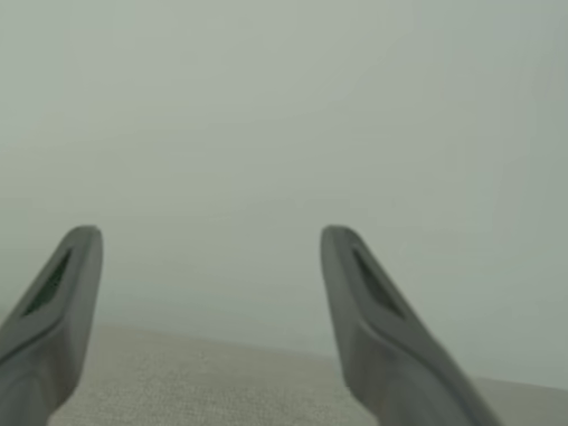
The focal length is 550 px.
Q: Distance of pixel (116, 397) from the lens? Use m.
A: It's about 0.377 m away.
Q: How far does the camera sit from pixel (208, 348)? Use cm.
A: Close to 47.9 cm.
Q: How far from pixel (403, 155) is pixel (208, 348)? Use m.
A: Close to 0.302 m.
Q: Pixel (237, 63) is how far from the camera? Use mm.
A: 596 mm.
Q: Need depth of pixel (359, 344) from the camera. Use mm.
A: 86 mm.
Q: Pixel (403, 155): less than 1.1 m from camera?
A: yes
